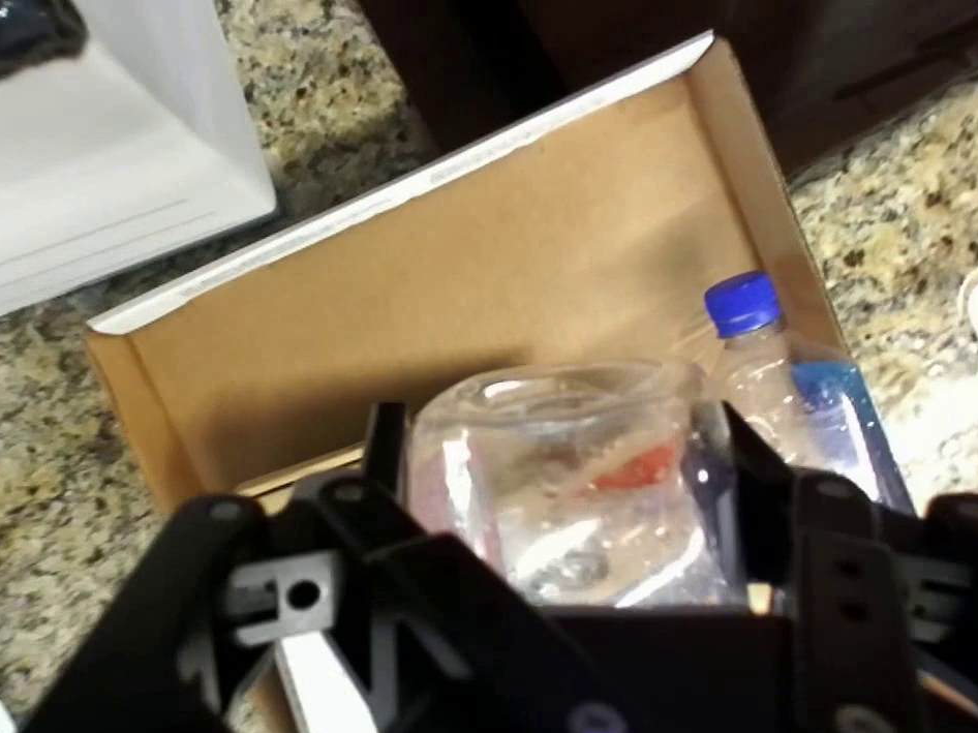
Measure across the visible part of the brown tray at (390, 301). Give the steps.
Actual size ≈ 32.8 cm
Edges: (133, 453), (782, 190)
Apparent size = √((782 − 133)² + (453 − 190)²) = 700 px
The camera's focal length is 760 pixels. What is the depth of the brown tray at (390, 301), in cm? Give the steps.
Depth = focal length × actual size / apparent size = 760 × 32.8 / 700 = 35.6 cm
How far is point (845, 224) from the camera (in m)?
0.40
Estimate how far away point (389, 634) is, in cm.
10.0
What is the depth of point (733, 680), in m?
0.09
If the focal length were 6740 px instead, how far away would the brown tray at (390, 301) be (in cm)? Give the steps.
Depth = focal length × actual size / apparent size = 6740 × 32.8 / 700 = 315.8 cm
